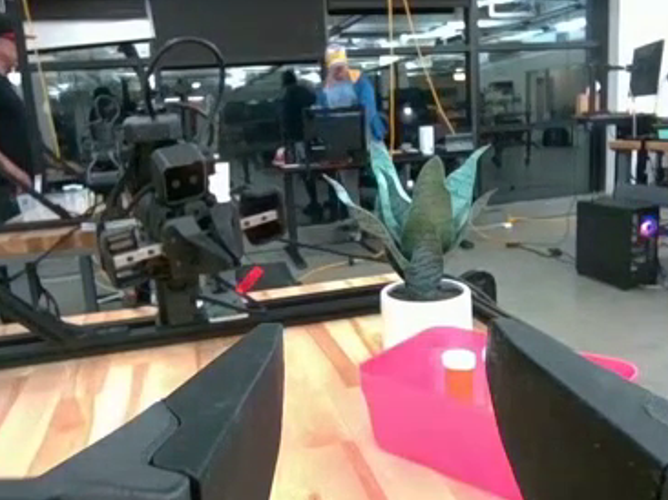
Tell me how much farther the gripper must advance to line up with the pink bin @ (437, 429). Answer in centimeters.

~26.5cm

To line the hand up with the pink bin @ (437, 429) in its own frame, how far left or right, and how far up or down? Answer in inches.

2.3in right and 8.5in down

